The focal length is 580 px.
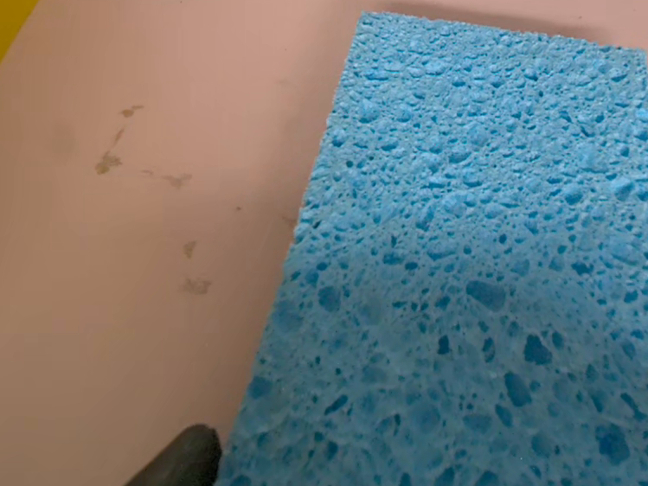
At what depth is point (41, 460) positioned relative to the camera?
4.72 inches

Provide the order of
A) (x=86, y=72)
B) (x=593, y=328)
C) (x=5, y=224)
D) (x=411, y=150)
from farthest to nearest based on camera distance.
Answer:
(x=86, y=72)
(x=5, y=224)
(x=411, y=150)
(x=593, y=328)

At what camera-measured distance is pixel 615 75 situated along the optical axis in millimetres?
120

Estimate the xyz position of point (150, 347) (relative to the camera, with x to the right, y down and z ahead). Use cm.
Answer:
(-3.1, 1.7, 12.6)

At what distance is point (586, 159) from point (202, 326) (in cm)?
8.3

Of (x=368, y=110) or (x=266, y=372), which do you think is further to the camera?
(x=368, y=110)

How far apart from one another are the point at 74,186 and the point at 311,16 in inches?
2.83

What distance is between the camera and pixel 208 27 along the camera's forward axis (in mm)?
169

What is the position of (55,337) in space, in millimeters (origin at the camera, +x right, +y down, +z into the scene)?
(-48, 15, 130)

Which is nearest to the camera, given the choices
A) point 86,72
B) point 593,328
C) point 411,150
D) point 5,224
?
point 593,328

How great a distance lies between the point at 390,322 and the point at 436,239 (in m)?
0.017

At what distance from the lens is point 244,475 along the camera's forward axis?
3.70 inches

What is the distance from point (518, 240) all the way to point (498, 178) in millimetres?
14

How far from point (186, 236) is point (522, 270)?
0.238 feet

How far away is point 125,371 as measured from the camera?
0.125 meters

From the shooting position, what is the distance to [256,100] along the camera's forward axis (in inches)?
6.02

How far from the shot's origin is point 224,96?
0.509 ft

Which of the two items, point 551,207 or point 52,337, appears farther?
point 52,337

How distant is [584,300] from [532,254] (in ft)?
0.039

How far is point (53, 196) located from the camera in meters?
0.146

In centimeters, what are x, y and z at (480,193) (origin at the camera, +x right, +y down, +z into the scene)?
(3.1, -0.9, 11.1)

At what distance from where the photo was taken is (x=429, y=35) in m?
0.135

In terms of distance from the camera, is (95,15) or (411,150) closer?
(411,150)
